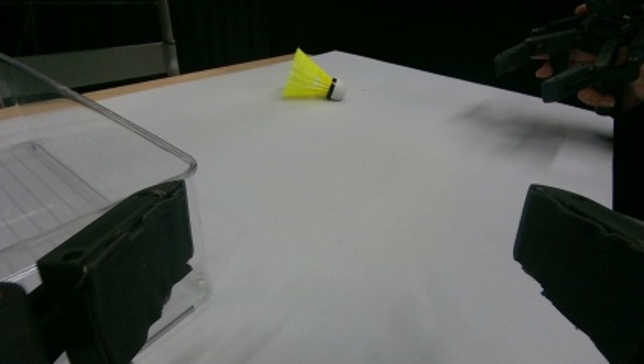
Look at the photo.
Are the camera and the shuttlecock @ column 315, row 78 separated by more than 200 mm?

yes

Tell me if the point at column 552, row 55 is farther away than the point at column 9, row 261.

yes

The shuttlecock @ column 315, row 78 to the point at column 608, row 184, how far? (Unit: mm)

approximately 336 mm

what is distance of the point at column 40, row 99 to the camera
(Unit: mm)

approximately 235 mm

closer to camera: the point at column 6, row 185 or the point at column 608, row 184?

the point at column 6, row 185

